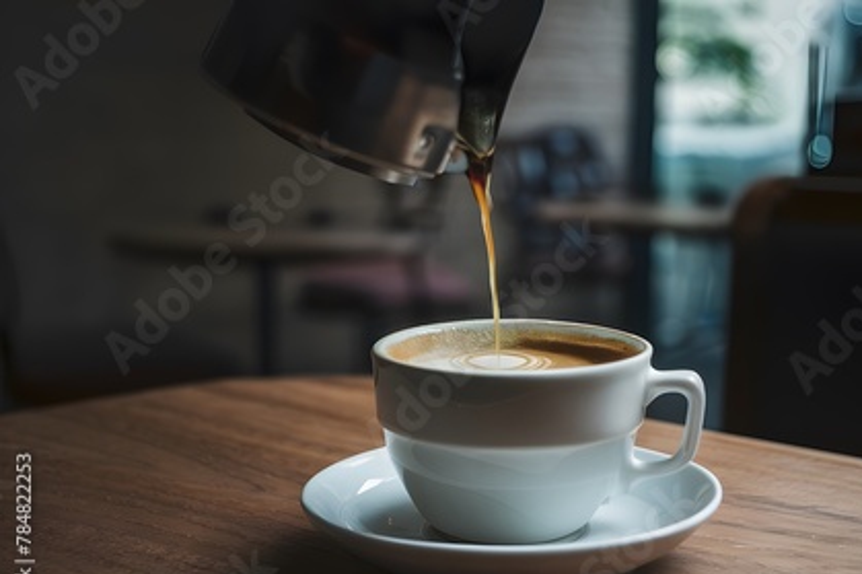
Q: Would you mind estimating how wide the white coffee cup at pixel (521, 426) is? [inches]
A: It measures about 3.2 inches.
Q: The white coffee cup at pixel (521, 426) to the white saucer at pixel (507, 568), how far? [inches]
A: About 2.1 inches apart.
Q: What does the white coffee cup at pixel (521, 426) measure lengthwise? [inches]
A: About 4.6 inches.
